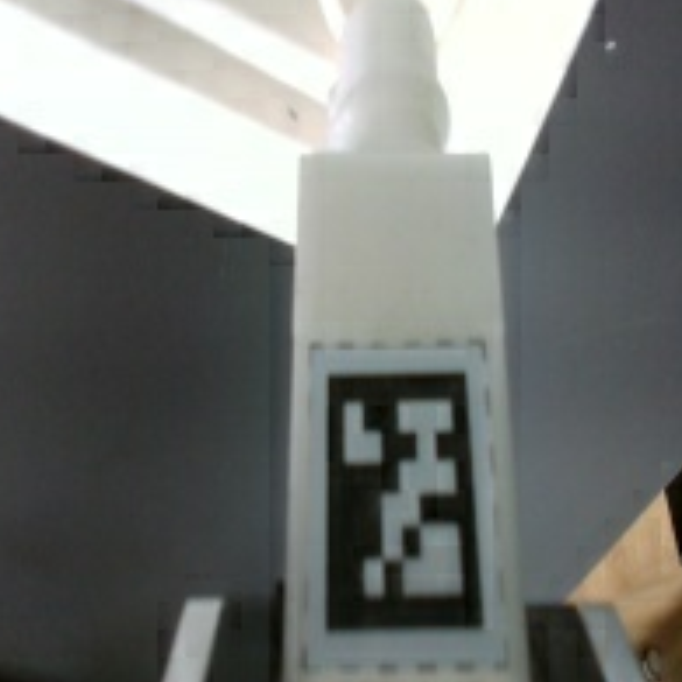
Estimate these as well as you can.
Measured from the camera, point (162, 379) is 235 millimetres away.
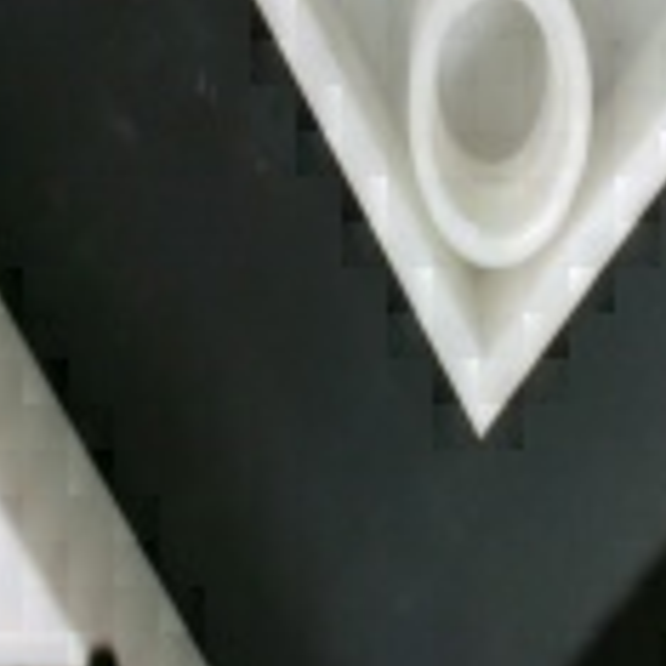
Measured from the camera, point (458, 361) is 162 millimetres away.
